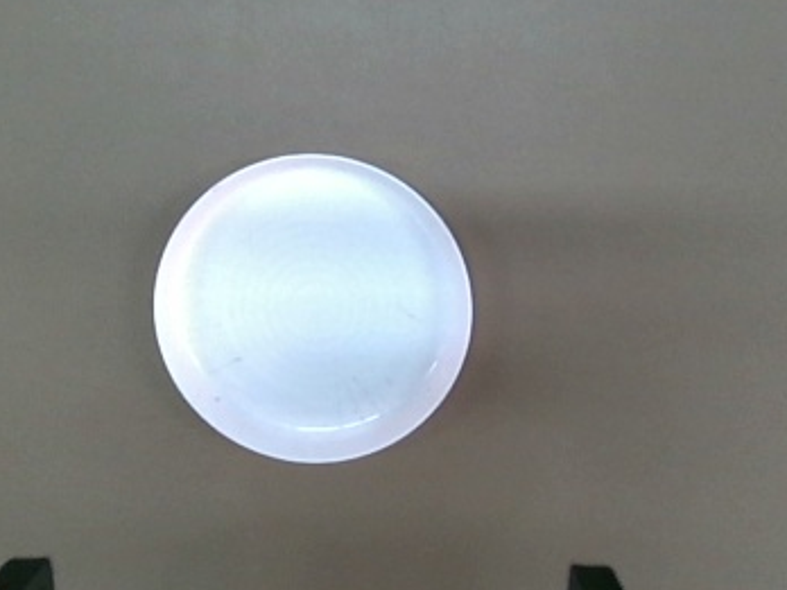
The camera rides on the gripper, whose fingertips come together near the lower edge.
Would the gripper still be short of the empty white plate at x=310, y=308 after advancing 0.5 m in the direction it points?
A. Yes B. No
B
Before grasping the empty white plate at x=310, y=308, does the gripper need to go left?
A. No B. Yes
B
